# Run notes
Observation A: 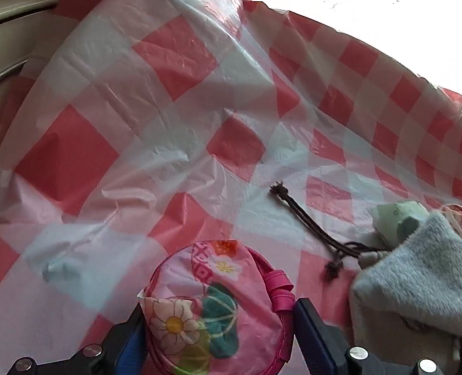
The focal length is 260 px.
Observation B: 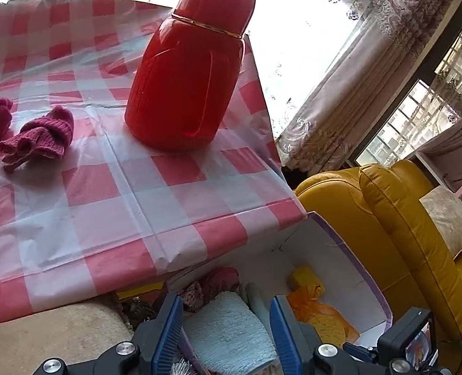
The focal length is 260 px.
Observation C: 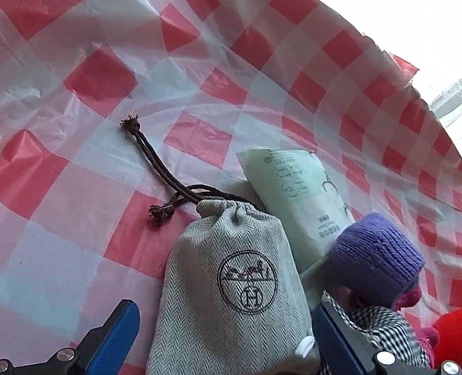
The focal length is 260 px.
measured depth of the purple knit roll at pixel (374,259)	145 millimetres
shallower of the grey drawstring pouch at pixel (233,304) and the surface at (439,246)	the grey drawstring pouch at pixel (233,304)
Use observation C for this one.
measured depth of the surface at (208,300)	120 millimetres
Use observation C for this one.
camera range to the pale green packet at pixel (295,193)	188 millimetres
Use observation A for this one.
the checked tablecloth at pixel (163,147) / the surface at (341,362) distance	177 millimetres
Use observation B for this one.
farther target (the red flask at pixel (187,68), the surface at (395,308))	the surface at (395,308)
